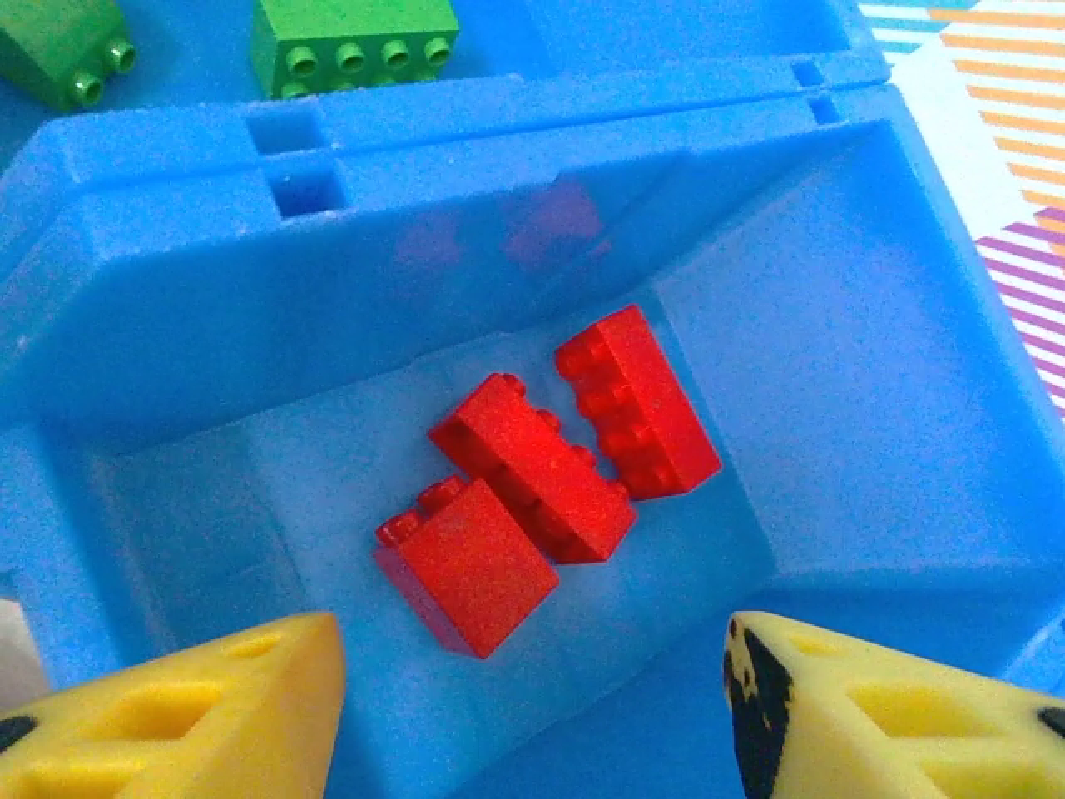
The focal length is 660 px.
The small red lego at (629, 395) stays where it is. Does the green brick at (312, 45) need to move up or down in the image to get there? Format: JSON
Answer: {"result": "down"}
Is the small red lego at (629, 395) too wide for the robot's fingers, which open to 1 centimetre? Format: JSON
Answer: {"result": true}
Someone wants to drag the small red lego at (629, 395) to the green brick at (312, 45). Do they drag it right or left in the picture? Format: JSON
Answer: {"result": "left"}
